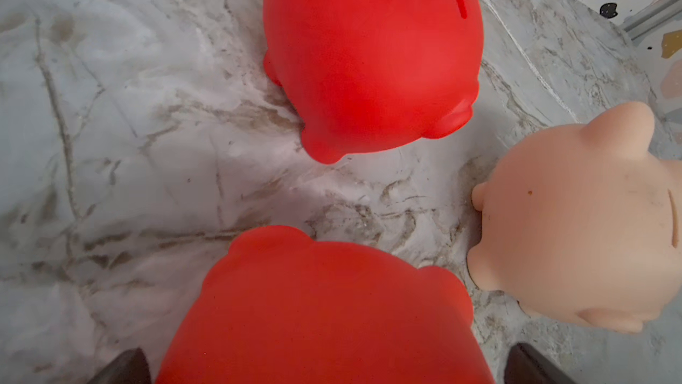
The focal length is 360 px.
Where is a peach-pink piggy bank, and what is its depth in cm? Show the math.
Pixel: (585, 205)
Opposite edges: (553, 318), (617, 106)
Span in pixels = √((617 - 553)² + (318 - 106)²) = 221 px
Actual span ≈ 11.4 cm
Distance = focal length · actual span / span in pixels = 360 · 11.4 / 221 = 18.6 cm
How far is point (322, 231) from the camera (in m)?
0.197
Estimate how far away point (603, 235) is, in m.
0.180
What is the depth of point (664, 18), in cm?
61.8
